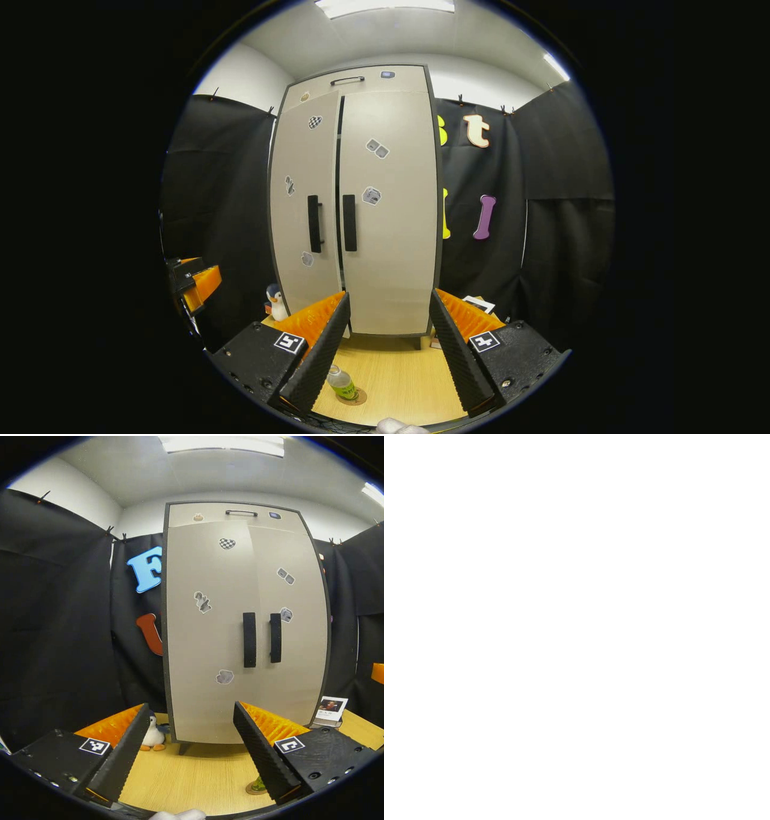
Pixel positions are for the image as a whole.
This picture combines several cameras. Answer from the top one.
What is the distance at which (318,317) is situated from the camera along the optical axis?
0.10m

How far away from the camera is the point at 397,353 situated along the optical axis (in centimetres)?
51.4

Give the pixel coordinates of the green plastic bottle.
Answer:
(342, 381)

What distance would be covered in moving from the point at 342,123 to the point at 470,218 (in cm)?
89.1

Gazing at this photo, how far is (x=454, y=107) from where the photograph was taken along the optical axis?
848 millimetres

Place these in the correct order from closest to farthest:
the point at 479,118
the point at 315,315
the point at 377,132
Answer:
the point at 315,315 < the point at 377,132 < the point at 479,118

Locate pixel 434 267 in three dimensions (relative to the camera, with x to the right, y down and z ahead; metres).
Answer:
(0.128, 0.108, 0.461)

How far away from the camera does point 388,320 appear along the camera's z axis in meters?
0.49

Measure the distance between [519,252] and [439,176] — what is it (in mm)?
1021

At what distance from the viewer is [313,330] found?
0.09m

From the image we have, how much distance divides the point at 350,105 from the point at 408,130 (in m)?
0.18

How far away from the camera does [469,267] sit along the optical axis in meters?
1.04

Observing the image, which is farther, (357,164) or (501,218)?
(501,218)

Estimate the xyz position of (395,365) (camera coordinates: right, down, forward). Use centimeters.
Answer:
(3.4, 52.0, 44.6)

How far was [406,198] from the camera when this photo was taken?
1.380 ft

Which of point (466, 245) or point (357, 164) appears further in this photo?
point (466, 245)

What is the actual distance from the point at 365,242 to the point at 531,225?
1115 millimetres

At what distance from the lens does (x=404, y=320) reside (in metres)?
0.49
